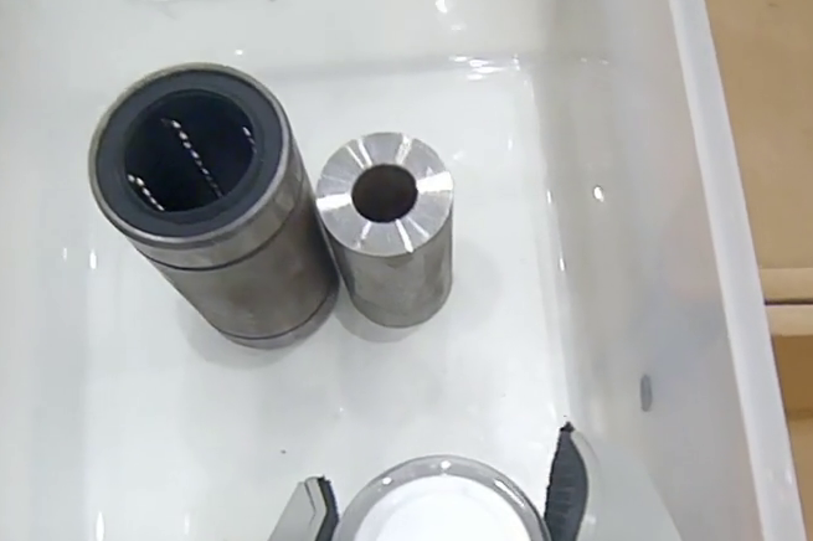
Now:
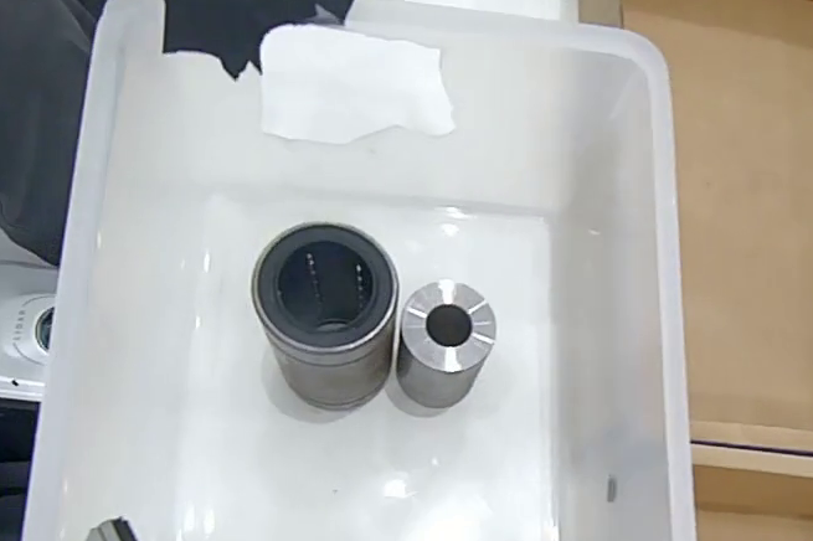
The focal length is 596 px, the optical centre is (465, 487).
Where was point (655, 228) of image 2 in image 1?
out of view
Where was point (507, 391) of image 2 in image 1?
[497, 289]
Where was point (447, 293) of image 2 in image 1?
[379, 149]
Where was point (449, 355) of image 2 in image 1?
[391, 234]
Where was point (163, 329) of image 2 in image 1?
[53, 276]
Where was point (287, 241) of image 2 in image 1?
[131, 102]
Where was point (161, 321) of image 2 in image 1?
[51, 268]
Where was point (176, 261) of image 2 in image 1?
[63, 191]
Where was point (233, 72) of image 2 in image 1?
out of view
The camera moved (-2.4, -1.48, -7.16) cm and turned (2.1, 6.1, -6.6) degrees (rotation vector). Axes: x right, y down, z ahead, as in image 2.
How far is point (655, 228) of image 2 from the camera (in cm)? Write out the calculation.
In image 1: out of view, so can't triangulate
Estimated depth ≈ 20.2 cm
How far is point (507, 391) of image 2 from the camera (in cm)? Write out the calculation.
In image 1: (497, 289)
Lens distortion: small
With the camera's turn undone = (497, 289) rotated by (-2.1, -6.1, 6.6) degrees = (455, 315)
Parallax in y = 315 − 391 = -76 px
Pixels from centre = 315 − 487 = -172 px
Depth = (focal length × move down − pixels from centre × move ahead) / parallax = (596 × (-1.48) − (-172) × (-7.16)) / (-76) = (-882.08 − 1231.52) / (-76) = -2113.6 / (-76) = 27.8 cm
